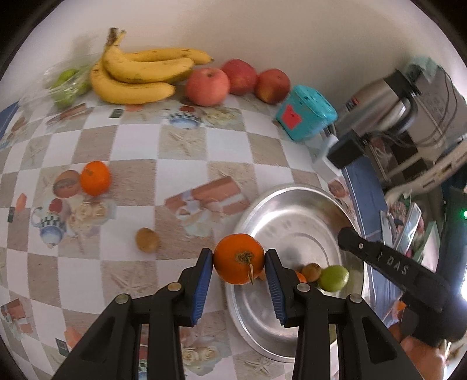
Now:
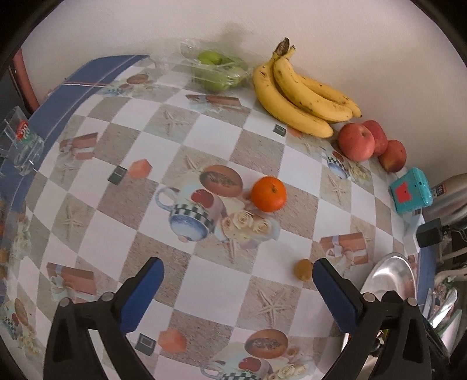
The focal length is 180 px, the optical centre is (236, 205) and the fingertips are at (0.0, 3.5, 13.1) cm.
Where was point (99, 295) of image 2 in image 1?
[26, 315]
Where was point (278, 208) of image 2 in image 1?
[105, 188]
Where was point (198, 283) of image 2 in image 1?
[67, 280]
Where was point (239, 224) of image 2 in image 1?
[81, 216]
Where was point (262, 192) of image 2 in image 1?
[83, 180]
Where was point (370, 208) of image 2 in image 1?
[240, 147]
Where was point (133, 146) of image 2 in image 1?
[15, 186]
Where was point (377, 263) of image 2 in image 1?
[252, 204]
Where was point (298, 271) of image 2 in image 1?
[142, 243]
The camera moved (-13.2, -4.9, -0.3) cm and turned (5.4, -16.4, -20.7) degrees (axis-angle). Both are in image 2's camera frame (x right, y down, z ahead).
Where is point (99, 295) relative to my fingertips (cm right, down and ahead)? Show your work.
Match in image 1: (26, 315)
Lens distortion: too large to triangulate
Estimated depth ≈ 13.9 cm
Right of the camera ≈ -15.3 cm
Down from the camera ≈ 10.0 cm
From the fingertips = (right, down, depth) − fingertips = (-15.3, 10.0, 13.9) − (0.0, 3.5, 13.1) = (-15.3, 6.5, 0.8) cm
Between the fingers? no
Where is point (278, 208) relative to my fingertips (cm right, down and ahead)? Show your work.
Match in image 1: (105, 188)
Lens distortion: too large to triangulate
Estimated depth ≈ 19.5 cm
Right of the camera = (x − centre x) × depth ÷ focal length = (278 − 236) × 19.5 ÷ 180 = 4.5 cm
Down from the camera = (y − centre y) × depth ÷ focal length = (208 − 205) × 19.5 ÷ 180 = 0.3 cm
From the fingertips = (right, down, depth) − fingertips = (4.5, 0.3, 19.5) − (0.0, 3.5, 13.1) = (4.5, -3.2, 6.4) cm
Between the fingers? no
